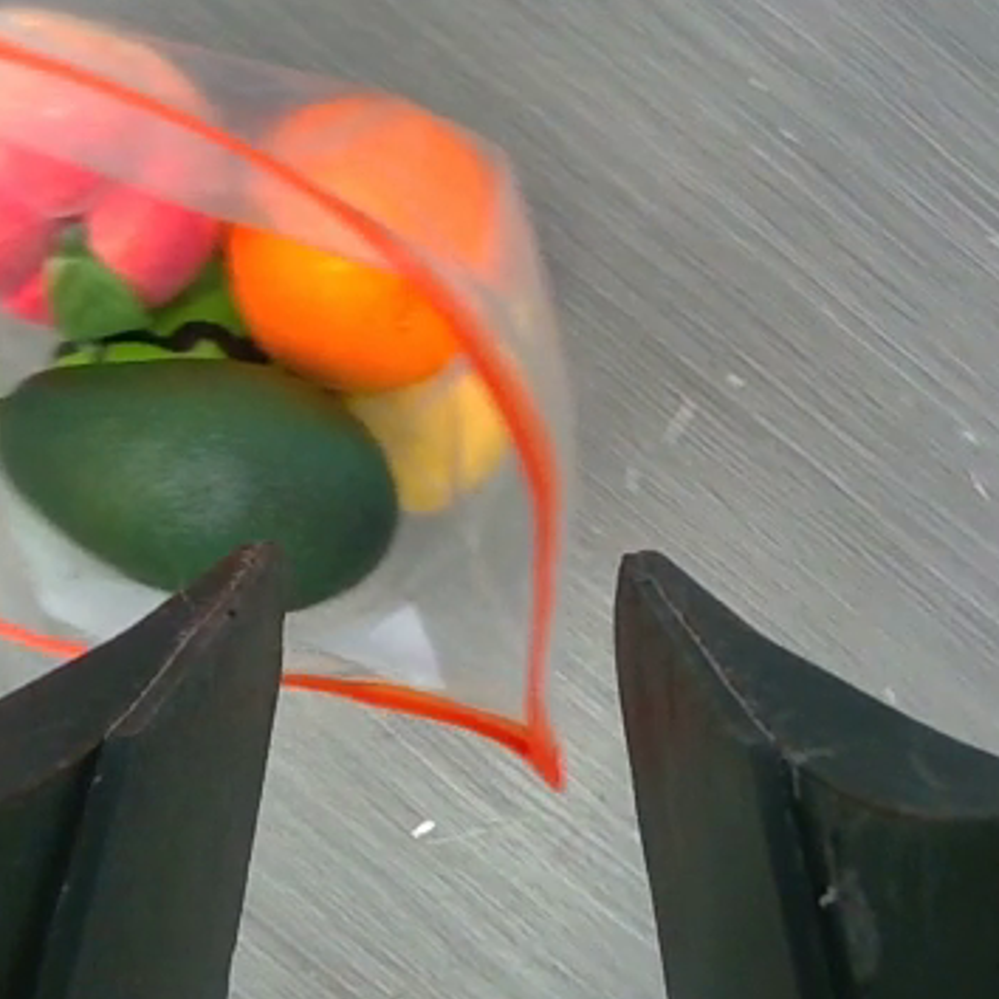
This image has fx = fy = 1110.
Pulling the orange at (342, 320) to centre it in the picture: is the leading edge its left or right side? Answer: right
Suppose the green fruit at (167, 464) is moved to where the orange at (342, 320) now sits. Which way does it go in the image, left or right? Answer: right
